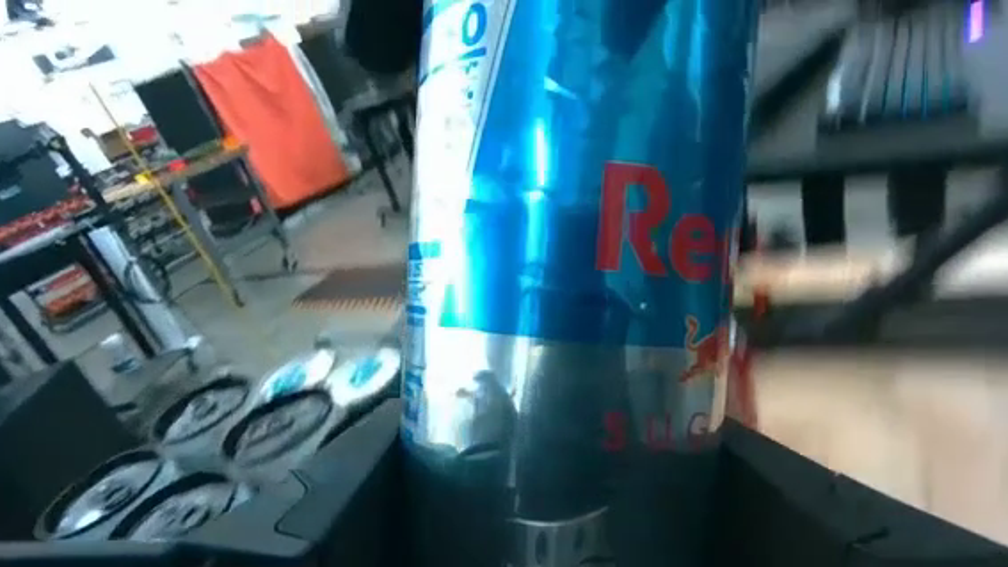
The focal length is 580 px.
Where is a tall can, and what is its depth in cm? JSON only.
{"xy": [584, 109], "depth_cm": 7.0}
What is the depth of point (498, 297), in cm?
7.3
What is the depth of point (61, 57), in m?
4.06
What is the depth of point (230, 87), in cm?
456.3
